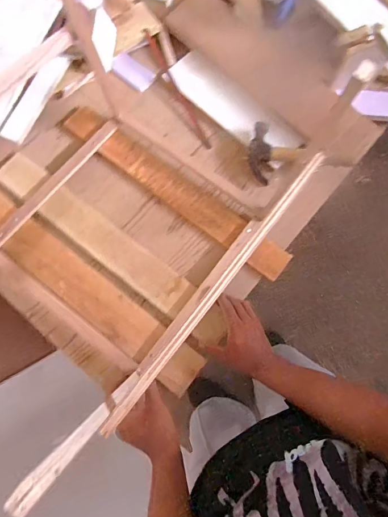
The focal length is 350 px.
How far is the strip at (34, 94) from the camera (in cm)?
70.6
